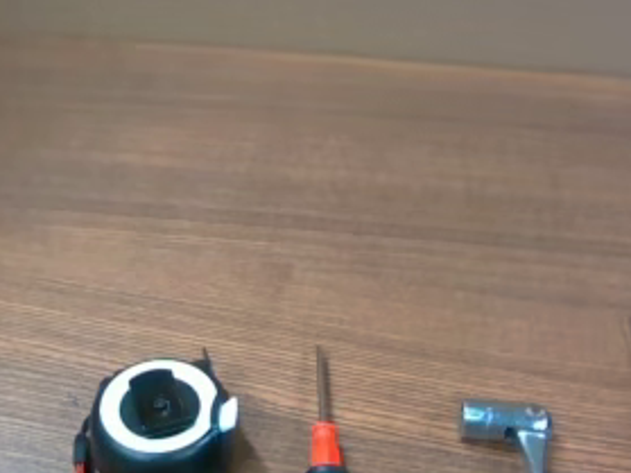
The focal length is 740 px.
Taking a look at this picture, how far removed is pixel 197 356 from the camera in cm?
33.4

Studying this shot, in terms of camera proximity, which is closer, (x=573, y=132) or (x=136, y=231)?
(x=136, y=231)

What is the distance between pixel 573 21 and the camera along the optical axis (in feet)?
1.90

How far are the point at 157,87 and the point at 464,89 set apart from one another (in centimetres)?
23.3

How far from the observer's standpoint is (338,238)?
1.356ft

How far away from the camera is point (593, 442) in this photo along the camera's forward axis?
30.9cm

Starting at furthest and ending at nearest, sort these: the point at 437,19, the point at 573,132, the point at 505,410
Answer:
the point at 437,19 → the point at 573,132 → the point at 505,410

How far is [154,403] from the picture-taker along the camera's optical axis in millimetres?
267

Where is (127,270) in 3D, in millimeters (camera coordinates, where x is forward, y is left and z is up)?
(383, 101, -18)

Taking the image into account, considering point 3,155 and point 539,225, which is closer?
point 539,225

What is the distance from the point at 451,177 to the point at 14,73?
361 mm

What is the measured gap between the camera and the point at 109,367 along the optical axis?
32.5cm

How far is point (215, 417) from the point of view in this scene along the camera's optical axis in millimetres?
261

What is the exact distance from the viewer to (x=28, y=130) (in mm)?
503

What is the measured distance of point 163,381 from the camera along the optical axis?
0.27 meters

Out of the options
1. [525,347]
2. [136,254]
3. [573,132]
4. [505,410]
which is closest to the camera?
[505,410]

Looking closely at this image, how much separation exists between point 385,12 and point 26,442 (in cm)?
43.8

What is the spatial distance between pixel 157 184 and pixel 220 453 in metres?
0.23

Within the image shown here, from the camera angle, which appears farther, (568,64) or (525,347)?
(568,64)

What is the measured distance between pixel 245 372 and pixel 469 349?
10.4 cm

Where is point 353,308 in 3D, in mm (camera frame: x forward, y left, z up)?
(366, -17, -36)

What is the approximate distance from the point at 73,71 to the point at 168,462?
42.6cm

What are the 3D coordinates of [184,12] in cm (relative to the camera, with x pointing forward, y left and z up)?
(61.8, 11.3, 19.0)
